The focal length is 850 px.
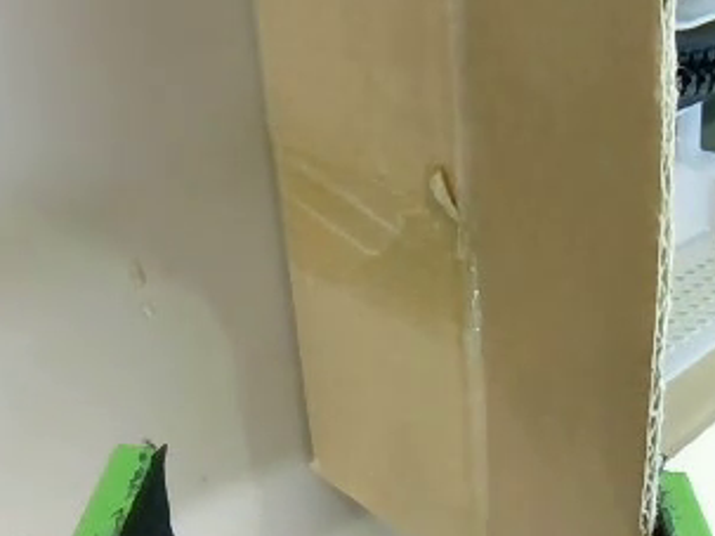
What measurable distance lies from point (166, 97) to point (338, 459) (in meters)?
0.15

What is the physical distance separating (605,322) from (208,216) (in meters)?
0.20

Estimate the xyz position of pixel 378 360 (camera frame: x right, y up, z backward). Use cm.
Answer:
(0.7, -3.0, -27.2)

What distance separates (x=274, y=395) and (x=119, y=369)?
0.231 ft

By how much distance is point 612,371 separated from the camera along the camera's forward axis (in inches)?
5.02

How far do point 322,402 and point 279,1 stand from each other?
0.493 ft

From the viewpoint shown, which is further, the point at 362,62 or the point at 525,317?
the point at 362,62

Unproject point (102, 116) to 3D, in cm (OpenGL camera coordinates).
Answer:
(-8.4, 5.1, -27.1)

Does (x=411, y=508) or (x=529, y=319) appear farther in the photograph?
(x=411, y=508)

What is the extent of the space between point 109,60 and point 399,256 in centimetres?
11.9

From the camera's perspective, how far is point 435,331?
0.23m

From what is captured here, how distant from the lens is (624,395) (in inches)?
4.91

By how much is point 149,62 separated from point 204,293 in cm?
8.6

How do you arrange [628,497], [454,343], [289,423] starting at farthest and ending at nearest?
[289,423]
[454,343]
[628,497]

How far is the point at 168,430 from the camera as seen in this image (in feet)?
1.00

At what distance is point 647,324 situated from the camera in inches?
4.55

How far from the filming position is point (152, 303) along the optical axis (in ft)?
0.96

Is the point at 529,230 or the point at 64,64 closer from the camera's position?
the point at 529,230

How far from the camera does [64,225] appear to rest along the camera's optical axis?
26.9cm

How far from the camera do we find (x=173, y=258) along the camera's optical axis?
297 mm

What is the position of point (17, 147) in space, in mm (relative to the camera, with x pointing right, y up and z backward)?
(-107, 39, -254)

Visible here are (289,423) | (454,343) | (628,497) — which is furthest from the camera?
(289,423)

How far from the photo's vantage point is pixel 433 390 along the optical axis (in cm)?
24.3
